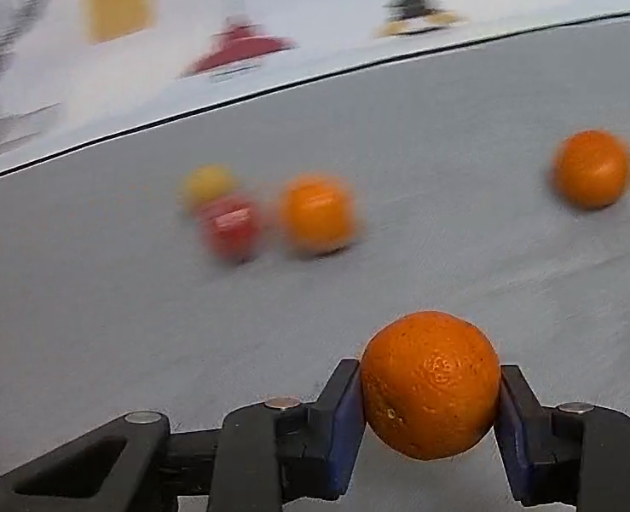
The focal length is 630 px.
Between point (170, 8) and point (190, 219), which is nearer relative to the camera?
point (190, 219)

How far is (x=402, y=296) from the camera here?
0.27m

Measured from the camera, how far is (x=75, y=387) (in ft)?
0.92

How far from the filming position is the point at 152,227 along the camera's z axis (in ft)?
1.14

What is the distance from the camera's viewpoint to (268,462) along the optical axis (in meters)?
0.08

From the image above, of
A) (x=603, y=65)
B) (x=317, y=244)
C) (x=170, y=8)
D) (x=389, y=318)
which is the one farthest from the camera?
(x=170, y=8)

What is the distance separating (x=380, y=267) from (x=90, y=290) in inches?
6.13

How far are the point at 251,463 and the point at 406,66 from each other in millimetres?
349

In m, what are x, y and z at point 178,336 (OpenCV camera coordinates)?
(-0.063, 0.037, 0.286)

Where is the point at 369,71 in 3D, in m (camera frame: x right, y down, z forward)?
(0.033, -0.119, 0.399)

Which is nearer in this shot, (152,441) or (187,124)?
(152,441)

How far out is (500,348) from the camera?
0.23 m

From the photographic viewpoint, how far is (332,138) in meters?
0.36

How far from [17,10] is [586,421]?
0.57 metres

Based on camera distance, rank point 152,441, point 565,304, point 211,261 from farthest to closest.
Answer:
point 211,261
point 565,304
point 152,441

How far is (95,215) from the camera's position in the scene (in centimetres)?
37.0

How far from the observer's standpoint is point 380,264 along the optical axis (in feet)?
0.93

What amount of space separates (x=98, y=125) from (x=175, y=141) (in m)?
0.09

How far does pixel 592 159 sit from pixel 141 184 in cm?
25.9

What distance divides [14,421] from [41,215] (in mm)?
158

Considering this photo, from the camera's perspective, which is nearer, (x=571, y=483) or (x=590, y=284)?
(x=571, y=483)

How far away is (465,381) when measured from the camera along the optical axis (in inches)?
4.82

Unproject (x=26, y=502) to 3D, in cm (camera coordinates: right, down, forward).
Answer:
(-3.7, 3.0, 6.9)
